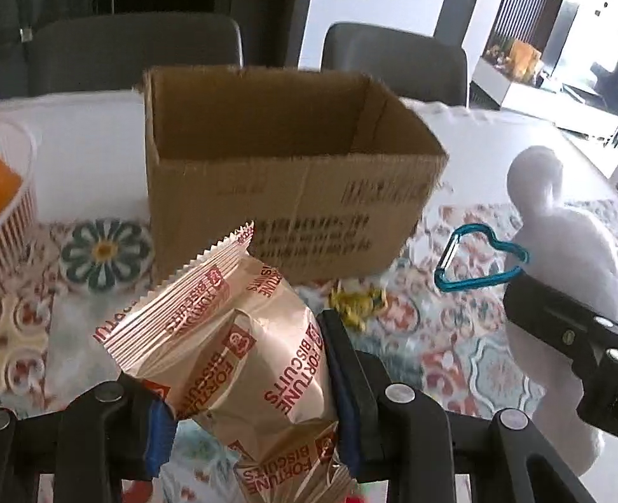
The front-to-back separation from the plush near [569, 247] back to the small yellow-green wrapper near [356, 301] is 0.23 metres.
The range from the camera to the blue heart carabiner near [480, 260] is 0.46 metres.
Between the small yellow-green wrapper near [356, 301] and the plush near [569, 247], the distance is 0.24 metres.
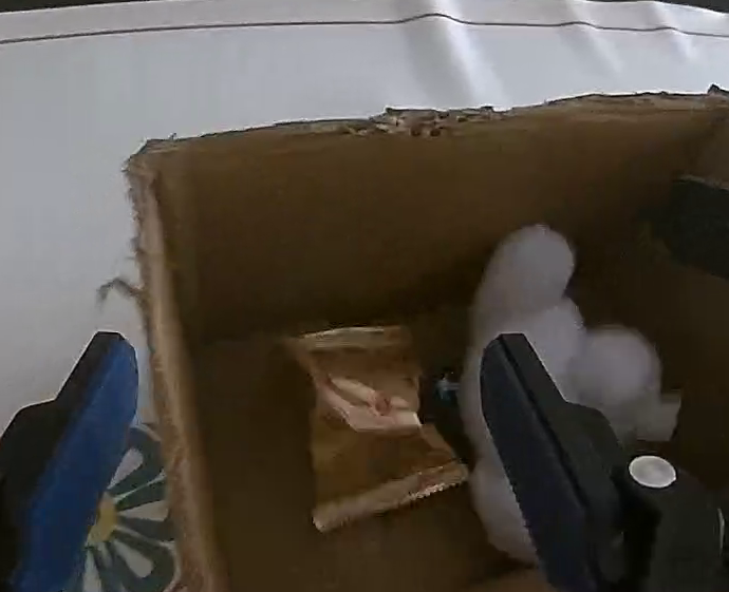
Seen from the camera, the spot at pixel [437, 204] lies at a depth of 0.23 metres.
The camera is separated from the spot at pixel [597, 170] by 0.24 metres.
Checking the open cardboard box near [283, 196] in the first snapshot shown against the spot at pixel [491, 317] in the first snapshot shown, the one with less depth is the open cardboard box near [283, 196] in the first snapshot shown.
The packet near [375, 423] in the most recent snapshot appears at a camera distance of 0.26 metres.
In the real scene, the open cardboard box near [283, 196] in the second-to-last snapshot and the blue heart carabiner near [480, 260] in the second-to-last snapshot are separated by 0.31 metres, point to point.
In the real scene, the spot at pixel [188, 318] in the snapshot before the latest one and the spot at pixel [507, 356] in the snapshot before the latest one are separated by 0.39 metres, point to point.
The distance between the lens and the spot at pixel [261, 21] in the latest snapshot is 0.42 metres.
